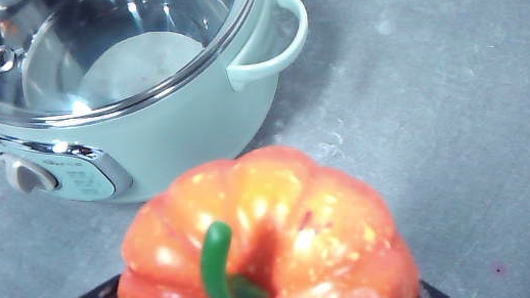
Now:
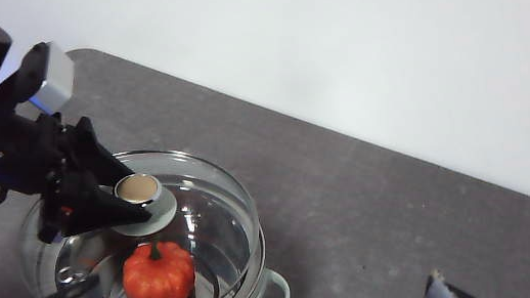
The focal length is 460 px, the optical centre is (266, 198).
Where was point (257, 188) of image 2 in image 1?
out of view
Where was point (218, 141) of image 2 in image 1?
out of view
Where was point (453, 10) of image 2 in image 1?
out of view
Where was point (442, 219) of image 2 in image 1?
out of view
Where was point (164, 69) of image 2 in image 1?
out of view
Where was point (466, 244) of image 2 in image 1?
out of view
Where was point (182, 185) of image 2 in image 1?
out of view
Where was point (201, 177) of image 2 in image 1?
out of view
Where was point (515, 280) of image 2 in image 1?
out of view
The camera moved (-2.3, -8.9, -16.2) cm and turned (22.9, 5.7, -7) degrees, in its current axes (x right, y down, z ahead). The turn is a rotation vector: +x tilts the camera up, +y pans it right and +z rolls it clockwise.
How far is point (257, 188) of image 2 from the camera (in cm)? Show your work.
Same point in image 1: out of view, so can't triangulate
Depth by eye ≈ 77.1 cm
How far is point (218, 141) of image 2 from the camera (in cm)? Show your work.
Same point in image 1: out of view, so can't triangulate
Depth by eye ≈ 85.7 cm
